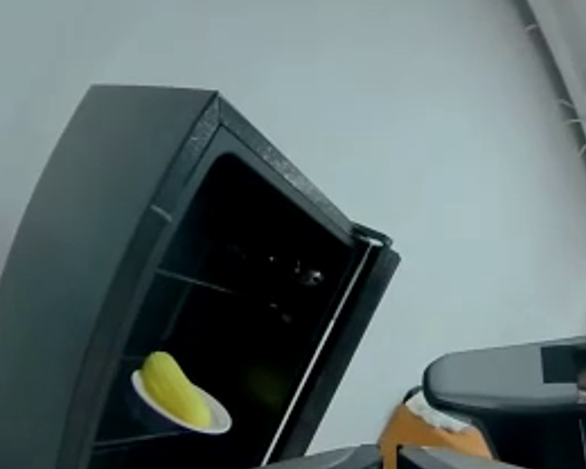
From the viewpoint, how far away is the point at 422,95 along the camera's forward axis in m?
1.297

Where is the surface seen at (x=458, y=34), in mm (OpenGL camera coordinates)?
(689, 934, -1322)

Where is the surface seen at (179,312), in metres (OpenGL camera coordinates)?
(-0.241, -0.157, -0.714)

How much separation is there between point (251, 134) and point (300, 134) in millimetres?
828

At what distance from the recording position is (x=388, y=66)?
1207 mm

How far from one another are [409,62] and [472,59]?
0.416 meters

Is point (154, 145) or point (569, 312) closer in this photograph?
point (154, 145)

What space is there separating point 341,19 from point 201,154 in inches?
42.07

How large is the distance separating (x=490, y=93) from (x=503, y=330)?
1.505 metres

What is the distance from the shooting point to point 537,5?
137.3cm

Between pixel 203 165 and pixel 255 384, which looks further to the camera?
pixel 255 384

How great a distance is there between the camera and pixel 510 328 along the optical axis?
1.937m

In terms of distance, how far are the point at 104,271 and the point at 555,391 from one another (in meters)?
0.334

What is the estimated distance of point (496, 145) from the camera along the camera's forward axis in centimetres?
154.5

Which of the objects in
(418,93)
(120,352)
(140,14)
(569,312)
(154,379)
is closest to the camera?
(120,352)

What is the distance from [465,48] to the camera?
1348mm

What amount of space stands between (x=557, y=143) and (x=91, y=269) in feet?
8.300

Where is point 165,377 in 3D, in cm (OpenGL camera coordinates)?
(-20.4, -21.3, -50.6)

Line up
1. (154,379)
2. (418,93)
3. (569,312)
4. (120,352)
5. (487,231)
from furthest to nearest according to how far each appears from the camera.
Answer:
(569,312) > (487,231) > (418,93) > (154,379) > (120,352)

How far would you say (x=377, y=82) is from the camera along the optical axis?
1.202m

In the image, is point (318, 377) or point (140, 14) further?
point (140, 14)

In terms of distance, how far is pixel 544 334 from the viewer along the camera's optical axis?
221.8cm

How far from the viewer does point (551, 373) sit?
4.77 inches
